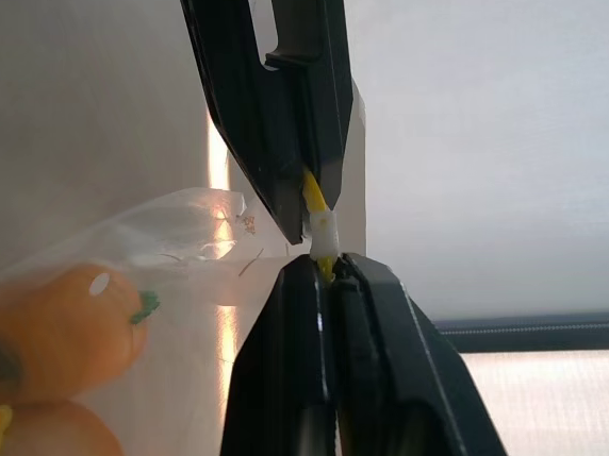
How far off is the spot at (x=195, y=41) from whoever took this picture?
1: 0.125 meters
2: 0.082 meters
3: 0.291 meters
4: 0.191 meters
2

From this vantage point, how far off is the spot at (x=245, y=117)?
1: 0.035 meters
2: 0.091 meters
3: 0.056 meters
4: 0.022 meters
2

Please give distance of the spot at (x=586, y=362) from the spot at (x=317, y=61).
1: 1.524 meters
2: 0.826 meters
2

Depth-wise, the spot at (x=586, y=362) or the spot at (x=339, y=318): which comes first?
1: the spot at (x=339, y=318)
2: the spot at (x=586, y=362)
1

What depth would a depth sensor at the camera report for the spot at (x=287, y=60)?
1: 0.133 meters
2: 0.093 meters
2

